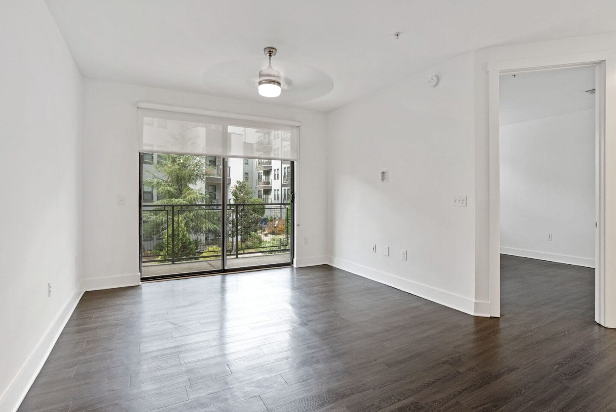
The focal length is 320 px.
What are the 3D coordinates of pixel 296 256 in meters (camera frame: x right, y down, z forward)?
(-0.19, 0.83, 5.26)

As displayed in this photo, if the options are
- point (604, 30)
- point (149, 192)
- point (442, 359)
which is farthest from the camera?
point (149, 192)

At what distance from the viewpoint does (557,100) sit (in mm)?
4777

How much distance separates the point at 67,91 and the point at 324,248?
402 cm

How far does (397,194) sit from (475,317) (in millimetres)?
1655

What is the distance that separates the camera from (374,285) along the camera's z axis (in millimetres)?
4215

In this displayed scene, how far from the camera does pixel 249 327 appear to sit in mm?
2803

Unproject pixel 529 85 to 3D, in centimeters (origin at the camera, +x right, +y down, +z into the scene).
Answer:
(285, -155, 414)

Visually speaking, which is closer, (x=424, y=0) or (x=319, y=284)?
(x=424, y=0)

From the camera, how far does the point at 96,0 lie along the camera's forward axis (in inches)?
94.4

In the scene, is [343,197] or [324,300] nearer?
[324,300]

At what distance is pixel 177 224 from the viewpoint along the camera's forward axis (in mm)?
4738

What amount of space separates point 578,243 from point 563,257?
1.13 feet

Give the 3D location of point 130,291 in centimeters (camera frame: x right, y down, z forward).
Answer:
(-214, 103, 388)

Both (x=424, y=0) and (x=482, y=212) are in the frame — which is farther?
(x=482, y=212)

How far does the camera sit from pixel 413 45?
10.2ft

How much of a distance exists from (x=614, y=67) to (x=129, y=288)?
549 cm

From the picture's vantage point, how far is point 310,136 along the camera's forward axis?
5.37 metres

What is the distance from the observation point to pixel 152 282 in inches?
169

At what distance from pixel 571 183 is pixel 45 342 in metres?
7.37

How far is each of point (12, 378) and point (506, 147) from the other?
7647 millimetres

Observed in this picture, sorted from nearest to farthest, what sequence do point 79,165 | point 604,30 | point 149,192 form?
point 604,30 → point 79,165 → point 149,192

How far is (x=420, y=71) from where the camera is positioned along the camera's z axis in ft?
12.2
